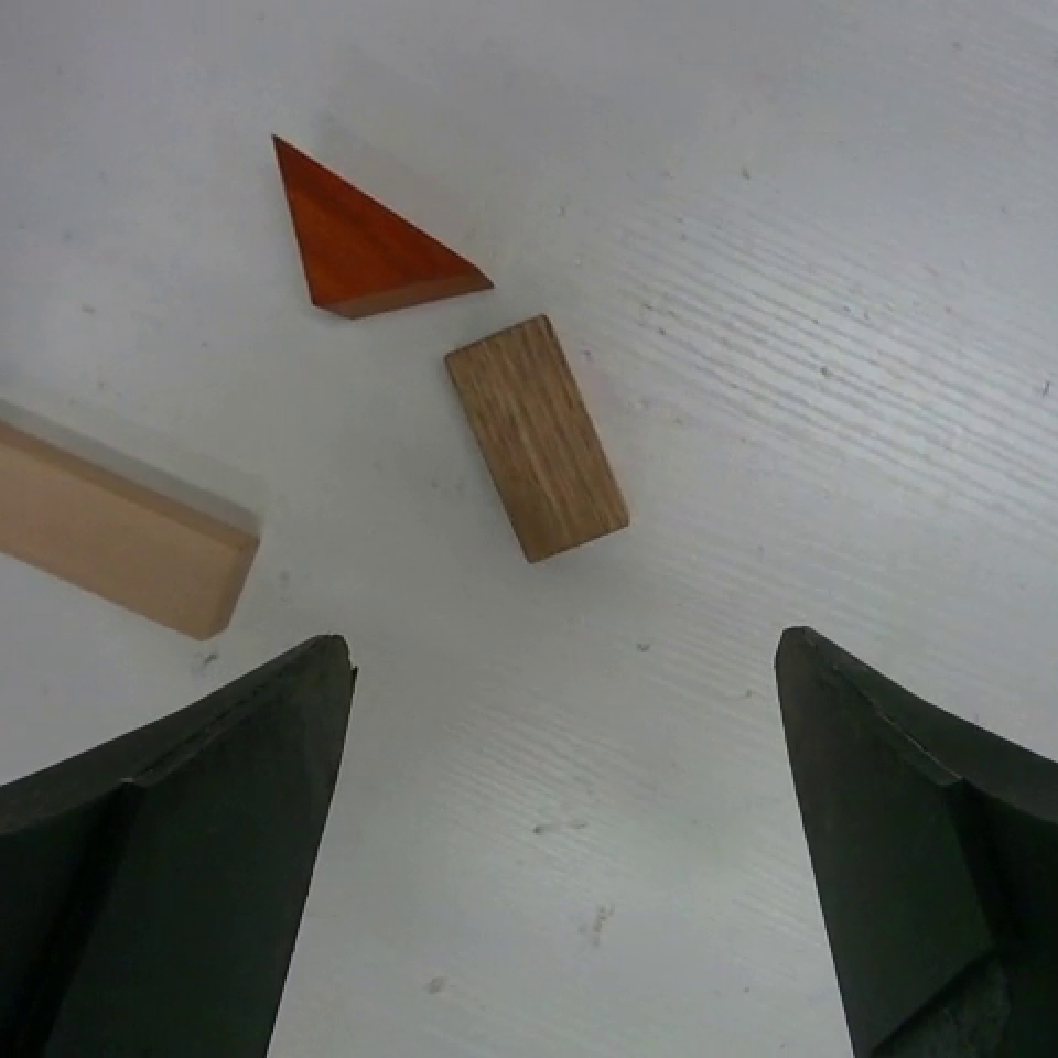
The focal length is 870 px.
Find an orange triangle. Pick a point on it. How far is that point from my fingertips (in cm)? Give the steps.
Where the fingertips would meet: at (564, 648), depth ~ 14.9 cm
Orange triangle: at (366, 263), depth ~ 20.9 cm
Forward = object depth - fingertip depth = 20.9 - 14.9 = 6.0 cm
Right of the fingertips ~ -5.0 cm
Down from the fingertips ~ -8.5 cm
Distance = sqrt(forward**2 + right**2 + down**2) = sqrt(6.0**2 + (-5.0)**2 + (-8.5)**2) = 11.5 cm
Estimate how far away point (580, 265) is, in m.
0.234
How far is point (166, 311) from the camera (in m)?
0.241
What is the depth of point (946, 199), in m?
0.227
